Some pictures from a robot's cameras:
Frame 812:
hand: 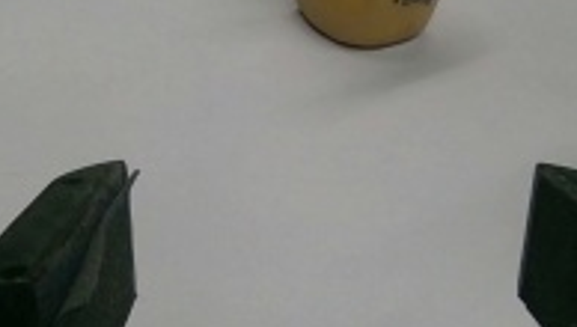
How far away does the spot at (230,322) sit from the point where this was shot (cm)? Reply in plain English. About 21.0 cm from the camera.
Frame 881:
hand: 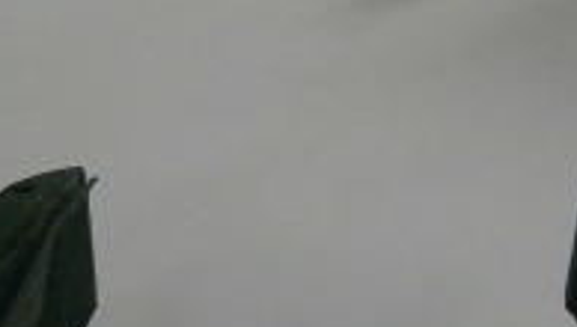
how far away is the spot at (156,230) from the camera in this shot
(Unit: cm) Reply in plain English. About 19.5 cm.
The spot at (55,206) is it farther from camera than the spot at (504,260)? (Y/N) N
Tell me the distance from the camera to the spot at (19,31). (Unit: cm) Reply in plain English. Depth: 25.6 cm.
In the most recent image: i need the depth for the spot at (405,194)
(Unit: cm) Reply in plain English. The spot at (405,194) sits about 22.0 cm away.
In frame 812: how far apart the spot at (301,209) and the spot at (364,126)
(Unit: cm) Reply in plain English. 7.3 cm or so.
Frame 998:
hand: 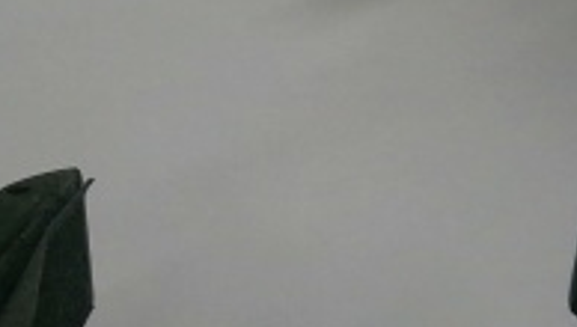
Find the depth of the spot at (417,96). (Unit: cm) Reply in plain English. 25.7 cm, roughly.
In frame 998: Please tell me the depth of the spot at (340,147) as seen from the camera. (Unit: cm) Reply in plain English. Roughly 23.0 cm from the viewpoint.
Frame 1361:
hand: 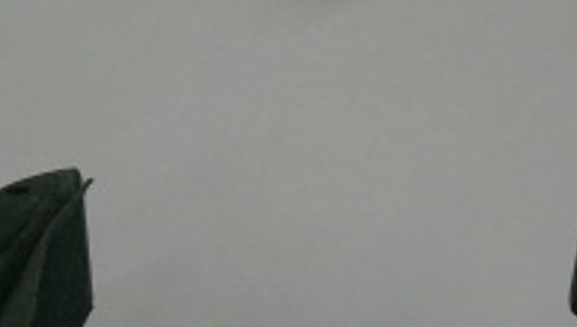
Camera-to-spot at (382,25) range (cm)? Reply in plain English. I'd estimate 28.6 cm.
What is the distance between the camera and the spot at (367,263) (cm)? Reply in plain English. About 19.3 cm from the camera.
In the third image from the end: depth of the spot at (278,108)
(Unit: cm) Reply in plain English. It's roughly 24.3 cm from the lens.
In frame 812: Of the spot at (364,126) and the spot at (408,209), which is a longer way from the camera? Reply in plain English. Probably the spot at (364,126).
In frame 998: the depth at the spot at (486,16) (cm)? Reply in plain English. The depth is 31.0 cm.
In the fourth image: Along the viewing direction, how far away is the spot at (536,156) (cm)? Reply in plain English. The depth is 23.9 cm.
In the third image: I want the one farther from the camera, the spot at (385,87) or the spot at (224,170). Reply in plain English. The spot at (385,87) is farther.
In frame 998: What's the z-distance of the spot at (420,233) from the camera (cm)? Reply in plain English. Its depth is about 20.7 cm.
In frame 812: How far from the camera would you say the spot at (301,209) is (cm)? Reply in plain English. 25.9 cm.
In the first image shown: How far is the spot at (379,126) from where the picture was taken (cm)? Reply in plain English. Estimated at 31.6 cm.
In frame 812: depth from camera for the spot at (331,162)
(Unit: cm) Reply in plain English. Roughly 28.7 cm.
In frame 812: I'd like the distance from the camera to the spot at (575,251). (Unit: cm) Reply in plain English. Its depth is about 8.7 cm.
